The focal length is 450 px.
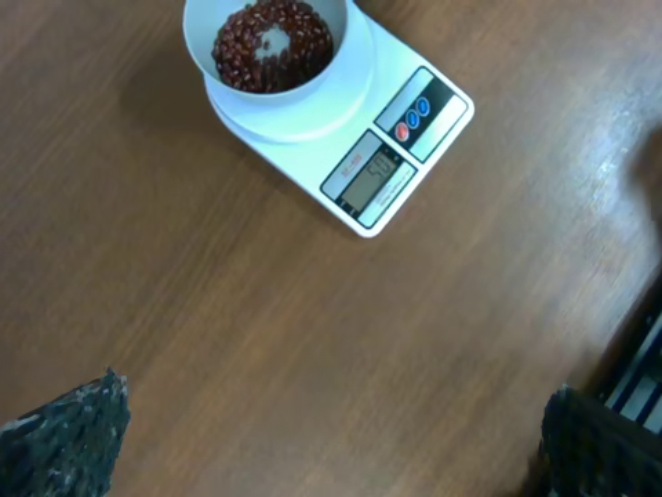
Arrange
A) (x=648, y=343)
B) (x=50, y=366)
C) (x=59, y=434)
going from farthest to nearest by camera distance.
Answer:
1. (x=50, y=366)
2. (x=648, y=343)
3. (x=59, y=434)

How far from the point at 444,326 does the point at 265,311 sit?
0.153 m

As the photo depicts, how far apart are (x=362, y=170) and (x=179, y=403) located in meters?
0.247

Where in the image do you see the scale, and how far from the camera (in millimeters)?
[339,135], 376 millimeters

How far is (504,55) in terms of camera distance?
406mm

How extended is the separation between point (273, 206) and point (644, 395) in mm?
342

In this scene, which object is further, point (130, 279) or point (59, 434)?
point (130, 279)

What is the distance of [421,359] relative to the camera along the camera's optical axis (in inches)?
14.75

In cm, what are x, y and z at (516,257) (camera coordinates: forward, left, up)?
(38.3, -16.1, -0.8)

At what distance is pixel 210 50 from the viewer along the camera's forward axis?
0.353 m

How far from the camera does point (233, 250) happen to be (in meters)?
0.391

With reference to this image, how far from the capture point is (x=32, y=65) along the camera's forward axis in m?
0.420

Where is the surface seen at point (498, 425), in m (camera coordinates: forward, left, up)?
(0.366, -0.139, -0.147)

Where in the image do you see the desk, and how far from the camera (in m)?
[151, 318], 0.386 m

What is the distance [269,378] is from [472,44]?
35.0cm

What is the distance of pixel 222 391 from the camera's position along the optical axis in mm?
376

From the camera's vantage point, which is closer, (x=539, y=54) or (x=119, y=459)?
(x=119, y=459)

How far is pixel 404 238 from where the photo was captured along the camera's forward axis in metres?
0.388

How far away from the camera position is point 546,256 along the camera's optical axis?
1.255 feet
